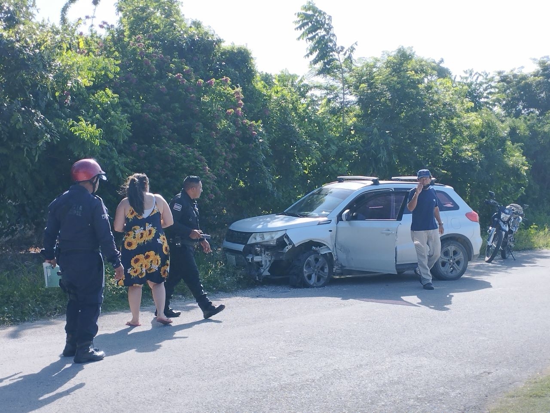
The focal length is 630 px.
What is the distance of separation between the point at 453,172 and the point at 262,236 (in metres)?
9.40

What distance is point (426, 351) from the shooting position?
20.6 feet

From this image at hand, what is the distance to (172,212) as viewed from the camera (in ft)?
25.6

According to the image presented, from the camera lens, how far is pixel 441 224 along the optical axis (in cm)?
1038

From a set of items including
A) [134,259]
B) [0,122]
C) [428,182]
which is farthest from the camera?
[428,182]

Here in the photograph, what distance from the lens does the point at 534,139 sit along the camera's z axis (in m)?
24.1

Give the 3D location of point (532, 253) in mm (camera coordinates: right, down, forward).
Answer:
(6684, 1215, 16297)

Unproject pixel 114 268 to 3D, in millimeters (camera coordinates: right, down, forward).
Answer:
(-1484, 574, 5824)

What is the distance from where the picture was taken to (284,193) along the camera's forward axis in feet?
45.3

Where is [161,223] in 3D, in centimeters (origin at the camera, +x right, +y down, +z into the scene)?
(-130, 19, 719)

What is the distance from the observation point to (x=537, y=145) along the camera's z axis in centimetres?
2397

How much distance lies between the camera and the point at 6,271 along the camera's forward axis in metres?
9.34

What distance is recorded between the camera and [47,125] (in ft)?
29.1

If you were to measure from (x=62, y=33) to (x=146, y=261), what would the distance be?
4.59 m

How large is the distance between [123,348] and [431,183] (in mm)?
6410

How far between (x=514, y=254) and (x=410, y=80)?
16.9 ft

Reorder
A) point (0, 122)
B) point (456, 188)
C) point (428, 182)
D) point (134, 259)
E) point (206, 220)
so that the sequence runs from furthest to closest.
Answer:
point (456, 188) > point (206, 220) > point (428, 182) > point (0, 122) > point (134, 259)

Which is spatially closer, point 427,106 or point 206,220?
point 206,220

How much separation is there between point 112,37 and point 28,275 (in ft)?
18.8

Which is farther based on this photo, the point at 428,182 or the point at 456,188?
the point at 456,188

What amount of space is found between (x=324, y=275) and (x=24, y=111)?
205 inches

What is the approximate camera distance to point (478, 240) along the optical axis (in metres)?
11.5

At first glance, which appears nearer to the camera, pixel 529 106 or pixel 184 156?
pixel 184 156
